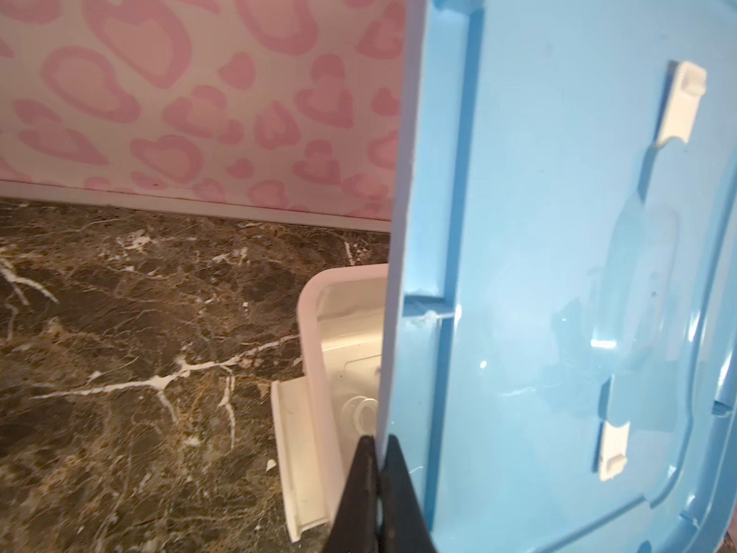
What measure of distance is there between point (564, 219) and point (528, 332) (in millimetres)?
41

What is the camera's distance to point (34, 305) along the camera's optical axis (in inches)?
12.87

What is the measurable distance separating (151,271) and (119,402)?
5.41 inches

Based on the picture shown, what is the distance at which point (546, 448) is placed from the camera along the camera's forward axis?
13.3 centimetres

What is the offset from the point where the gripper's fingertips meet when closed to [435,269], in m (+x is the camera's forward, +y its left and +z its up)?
(0.003, -0.019, 0.053)

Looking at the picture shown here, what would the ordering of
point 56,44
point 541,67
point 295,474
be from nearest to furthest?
point 541,67
point 295,474
point 56,44

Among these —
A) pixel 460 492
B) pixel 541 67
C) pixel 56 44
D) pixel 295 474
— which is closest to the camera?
pixel 541 67

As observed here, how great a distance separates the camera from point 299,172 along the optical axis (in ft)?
1.395

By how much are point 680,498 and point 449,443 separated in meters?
0.187

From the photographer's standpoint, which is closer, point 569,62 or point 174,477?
point 569,62

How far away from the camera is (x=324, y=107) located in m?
0.346

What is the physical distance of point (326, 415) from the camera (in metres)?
0.215

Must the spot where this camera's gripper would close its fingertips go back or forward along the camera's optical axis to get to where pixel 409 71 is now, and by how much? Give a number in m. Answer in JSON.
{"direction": "back", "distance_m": 0.024}

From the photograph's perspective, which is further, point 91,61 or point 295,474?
point 91,61

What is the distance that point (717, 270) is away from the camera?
0.153m

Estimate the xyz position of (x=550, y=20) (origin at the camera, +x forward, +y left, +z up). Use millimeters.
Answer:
(94, -56, 74)

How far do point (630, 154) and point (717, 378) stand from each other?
0.150m

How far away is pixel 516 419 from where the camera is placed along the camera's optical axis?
0.123m

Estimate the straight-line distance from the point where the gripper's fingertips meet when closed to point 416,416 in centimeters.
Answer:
2.0

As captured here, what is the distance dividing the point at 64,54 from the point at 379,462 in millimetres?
397

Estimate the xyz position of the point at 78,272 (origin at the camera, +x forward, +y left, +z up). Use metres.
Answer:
(0.351, 0.319, 0.005)

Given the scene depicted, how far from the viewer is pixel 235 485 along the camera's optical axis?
1.047 feet

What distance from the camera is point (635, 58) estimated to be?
109 millimetres

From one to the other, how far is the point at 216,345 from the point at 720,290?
42.2cm

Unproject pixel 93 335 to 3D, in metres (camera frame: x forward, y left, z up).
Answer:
(0.333, 0.287, -0.058)

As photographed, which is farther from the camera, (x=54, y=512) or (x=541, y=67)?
(x=54, y=512)

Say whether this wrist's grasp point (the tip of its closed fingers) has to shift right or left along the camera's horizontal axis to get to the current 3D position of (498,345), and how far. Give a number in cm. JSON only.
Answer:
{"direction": "right", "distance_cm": 4.6}
